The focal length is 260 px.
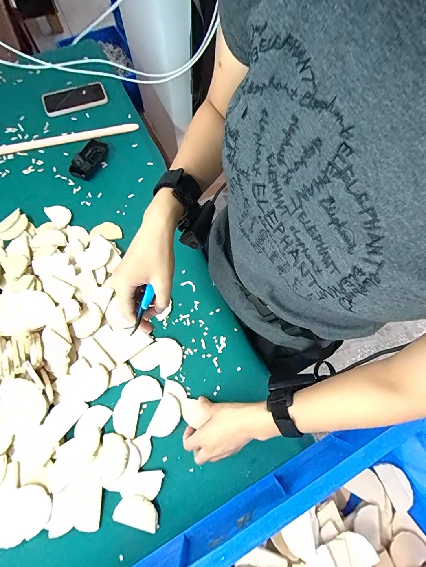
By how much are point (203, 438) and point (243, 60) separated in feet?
1.500

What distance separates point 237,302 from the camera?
1.262 ft

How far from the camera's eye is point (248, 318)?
0.392 metres

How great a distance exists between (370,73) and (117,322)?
47.0 cm

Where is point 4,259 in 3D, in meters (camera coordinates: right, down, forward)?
(-0.423, -0.048, 0.518)

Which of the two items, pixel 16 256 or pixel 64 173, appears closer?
pixel 16 256

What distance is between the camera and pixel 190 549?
37.0 centimetres

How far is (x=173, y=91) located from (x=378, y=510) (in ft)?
3.816

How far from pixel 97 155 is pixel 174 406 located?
1.946ft

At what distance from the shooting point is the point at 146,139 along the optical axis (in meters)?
0.645

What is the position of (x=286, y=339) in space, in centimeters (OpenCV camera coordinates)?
(11.3, 8.7, 39.2)

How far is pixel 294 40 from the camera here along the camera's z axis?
0.153m

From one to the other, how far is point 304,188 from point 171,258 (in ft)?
0.542

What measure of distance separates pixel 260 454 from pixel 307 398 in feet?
0.633

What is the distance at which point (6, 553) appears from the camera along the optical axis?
38.0 centimetres

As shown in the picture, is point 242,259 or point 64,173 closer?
point 242,259

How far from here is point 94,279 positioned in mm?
498

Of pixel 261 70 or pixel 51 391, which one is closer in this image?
pixel 261 70

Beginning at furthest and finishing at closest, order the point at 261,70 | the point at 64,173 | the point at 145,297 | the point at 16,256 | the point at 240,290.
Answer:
the point at 64,173
the point at 16,256
the point at 240,290
the point at 145,297
the point at 261,70

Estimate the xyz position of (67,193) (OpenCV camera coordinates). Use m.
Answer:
(-0.337, -0.208, 0.592)

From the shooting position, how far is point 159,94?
0.851 m

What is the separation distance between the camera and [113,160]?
0.626m

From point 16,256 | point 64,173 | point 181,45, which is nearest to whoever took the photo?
point 16,256
